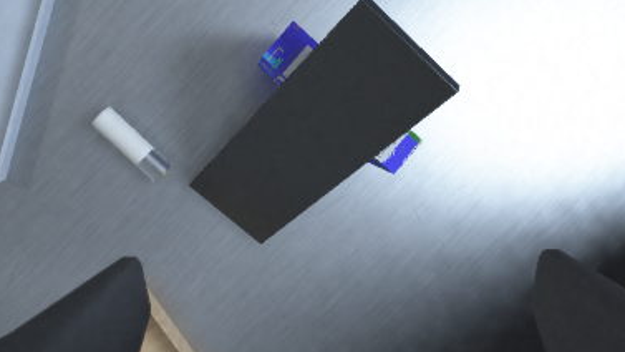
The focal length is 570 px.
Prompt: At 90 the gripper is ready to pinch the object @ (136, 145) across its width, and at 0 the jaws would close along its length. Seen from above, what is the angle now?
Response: 47 degrees

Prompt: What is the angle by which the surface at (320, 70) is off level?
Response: 42 degrees

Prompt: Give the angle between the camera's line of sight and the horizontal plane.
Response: 79 degrees

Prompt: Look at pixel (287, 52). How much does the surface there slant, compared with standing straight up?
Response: 90 degrees

